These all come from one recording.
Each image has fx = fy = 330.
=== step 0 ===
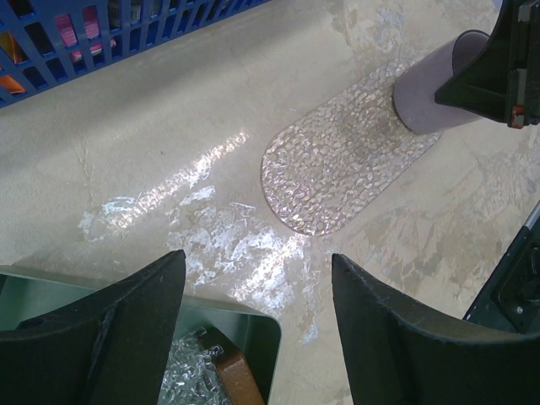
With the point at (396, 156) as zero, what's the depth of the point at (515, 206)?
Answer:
79 mm
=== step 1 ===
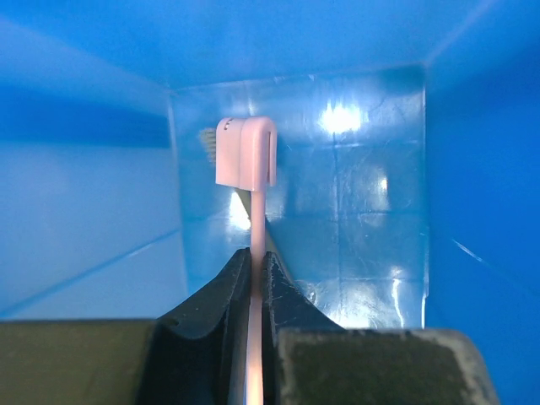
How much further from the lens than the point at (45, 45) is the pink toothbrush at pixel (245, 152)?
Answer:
31 mm
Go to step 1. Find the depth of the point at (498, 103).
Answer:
94 mm
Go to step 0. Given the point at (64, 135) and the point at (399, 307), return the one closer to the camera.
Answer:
the point at (399, 307)
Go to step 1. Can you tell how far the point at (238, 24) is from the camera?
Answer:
111 mm
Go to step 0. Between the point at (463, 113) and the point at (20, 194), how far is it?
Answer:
399 mm
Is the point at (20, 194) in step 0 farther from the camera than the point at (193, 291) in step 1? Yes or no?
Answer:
yes
